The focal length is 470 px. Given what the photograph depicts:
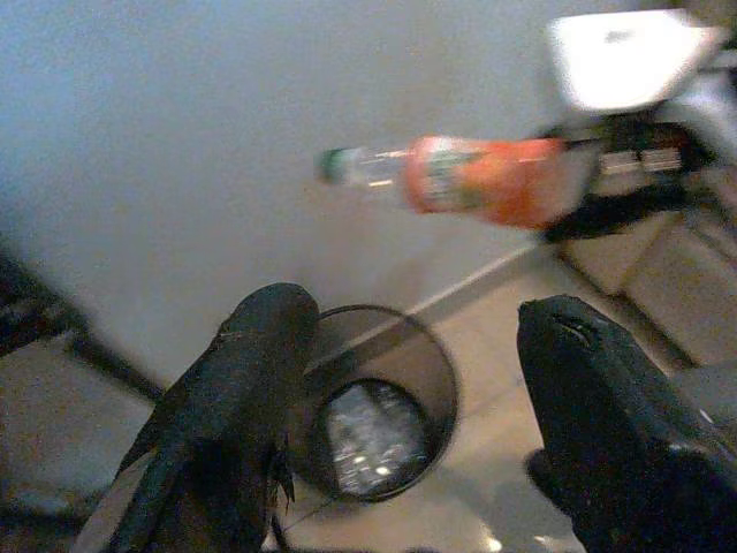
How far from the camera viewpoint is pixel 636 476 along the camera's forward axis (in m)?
0.06

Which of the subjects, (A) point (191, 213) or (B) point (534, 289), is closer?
(A) point (191, 213)

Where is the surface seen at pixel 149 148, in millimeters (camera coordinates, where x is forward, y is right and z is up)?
(368, -176, 101)

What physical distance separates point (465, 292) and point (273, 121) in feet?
2.04

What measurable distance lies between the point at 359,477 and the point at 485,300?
411 mm

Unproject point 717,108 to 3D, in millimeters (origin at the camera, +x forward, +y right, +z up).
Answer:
(164, 122, 59)

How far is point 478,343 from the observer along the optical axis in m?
0.90

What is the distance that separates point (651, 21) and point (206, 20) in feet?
0.90

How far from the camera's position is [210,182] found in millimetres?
426

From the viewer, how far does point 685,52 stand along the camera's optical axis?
0.547 ft

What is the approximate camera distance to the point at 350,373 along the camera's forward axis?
2.746 feet

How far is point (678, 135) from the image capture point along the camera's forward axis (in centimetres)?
17.2

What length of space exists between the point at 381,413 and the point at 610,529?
2.525 feet

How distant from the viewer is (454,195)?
28.7 centimetres

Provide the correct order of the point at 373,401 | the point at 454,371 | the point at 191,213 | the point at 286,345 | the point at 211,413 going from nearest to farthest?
the point at 211,413 < the point at 286,345 < the point at 191,213 < the point at 454,371 < the point at 373,401

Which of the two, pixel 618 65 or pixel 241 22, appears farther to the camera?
pixel 241 22

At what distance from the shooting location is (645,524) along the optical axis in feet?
0.20

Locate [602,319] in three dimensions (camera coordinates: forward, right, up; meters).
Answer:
(0.082, 0.040, -0.008)

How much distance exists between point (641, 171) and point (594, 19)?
0.06 m

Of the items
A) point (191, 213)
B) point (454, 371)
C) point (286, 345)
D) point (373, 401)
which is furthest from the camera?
point (373, 401)

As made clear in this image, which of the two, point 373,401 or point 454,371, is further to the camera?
point 373,401

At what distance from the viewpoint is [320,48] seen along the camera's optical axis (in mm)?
385

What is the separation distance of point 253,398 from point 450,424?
2.156 ft
